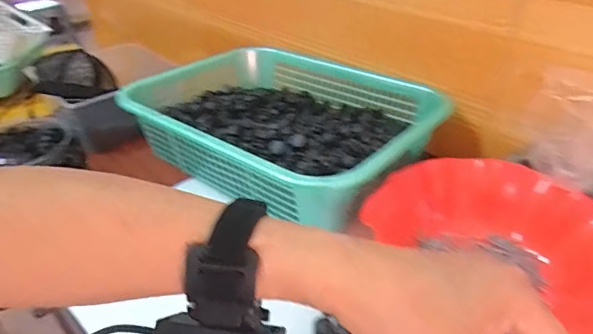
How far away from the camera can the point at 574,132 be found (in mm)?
458

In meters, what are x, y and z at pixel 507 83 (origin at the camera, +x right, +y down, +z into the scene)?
(0.247, -0.098, 0.531)

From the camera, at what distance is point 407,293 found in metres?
0.214

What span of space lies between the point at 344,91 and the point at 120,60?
0.749 meters

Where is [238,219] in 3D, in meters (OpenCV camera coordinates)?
(-0.030, 0.027, 0.233)

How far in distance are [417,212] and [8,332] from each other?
3.280 feet

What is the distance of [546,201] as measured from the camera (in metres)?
0.470

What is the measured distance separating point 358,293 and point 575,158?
35.4 cm

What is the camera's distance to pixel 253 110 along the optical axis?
0.634m

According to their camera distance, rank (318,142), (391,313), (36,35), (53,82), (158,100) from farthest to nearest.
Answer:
(36,35) > (53,82) > (158,100) > (318,142) > (391,313)

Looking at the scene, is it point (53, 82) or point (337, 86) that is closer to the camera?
point (337, 86)

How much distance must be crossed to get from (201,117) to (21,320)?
0.782m

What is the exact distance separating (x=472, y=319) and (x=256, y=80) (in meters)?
0.641

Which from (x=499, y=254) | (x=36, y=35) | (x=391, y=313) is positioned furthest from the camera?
(x=36, y=35)

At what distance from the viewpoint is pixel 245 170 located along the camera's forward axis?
49.9 centimetres

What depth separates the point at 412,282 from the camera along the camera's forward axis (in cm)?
21.6

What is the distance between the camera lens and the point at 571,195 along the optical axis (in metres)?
0.456

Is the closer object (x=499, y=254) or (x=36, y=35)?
(x=499, y=254)

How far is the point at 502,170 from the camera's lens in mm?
501

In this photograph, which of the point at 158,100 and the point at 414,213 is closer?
the point at 414,213

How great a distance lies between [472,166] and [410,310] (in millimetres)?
339

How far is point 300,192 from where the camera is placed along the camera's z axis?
452 mm

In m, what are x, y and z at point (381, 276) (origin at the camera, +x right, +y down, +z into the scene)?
(0.041, 0.053, 0.218)
